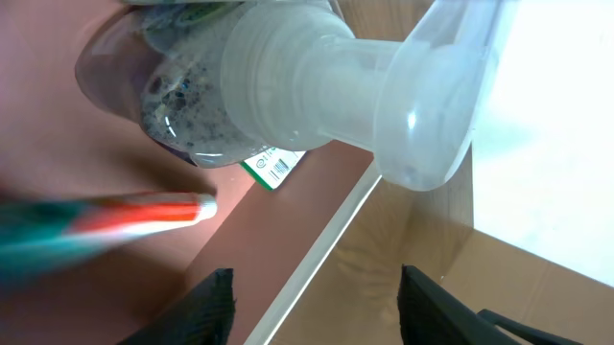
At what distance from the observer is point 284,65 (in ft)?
0.250

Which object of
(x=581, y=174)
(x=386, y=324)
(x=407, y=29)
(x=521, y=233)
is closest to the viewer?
(x=407, y=29)

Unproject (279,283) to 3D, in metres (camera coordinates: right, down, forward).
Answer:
(-0.018, 0.066, 0.188)

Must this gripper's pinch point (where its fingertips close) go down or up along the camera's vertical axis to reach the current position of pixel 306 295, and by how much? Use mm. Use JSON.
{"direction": "down", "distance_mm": 108}

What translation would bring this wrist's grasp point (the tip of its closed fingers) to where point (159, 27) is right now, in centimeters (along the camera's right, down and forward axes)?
(-4.8, -8.2, 0.7)

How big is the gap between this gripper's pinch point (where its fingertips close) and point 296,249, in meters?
0.102

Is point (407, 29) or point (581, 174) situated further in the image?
point (581, 174)

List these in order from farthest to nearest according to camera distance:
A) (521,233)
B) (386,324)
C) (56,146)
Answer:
(521,233), (386,324), (56,146)

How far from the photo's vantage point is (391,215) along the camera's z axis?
17.61 inches

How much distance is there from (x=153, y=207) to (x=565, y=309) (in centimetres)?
79.0

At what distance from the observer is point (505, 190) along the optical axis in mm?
609

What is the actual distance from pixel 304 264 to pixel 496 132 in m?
0.470

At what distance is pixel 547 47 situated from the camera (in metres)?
0.364

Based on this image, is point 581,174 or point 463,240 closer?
point 581,174

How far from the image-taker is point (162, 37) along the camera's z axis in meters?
0.097

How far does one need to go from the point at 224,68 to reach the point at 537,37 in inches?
16.77

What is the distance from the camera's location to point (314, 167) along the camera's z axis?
0.750ft

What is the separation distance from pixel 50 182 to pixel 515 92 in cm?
52.0

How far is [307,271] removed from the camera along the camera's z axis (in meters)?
0.184

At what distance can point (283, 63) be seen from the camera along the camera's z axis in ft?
0.250

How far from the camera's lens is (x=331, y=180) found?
0.214m

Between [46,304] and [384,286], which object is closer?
[46,304]

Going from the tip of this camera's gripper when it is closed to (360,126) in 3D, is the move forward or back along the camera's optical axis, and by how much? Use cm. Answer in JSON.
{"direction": "back", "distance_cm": 2.4}

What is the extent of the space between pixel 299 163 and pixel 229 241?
0.252 feet

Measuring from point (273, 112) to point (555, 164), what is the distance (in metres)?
0.563

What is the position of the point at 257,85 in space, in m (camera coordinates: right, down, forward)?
(-0.013, -0.022, 0.079)

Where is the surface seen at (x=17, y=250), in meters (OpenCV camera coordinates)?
(-0.147, 0.039, 0.155)
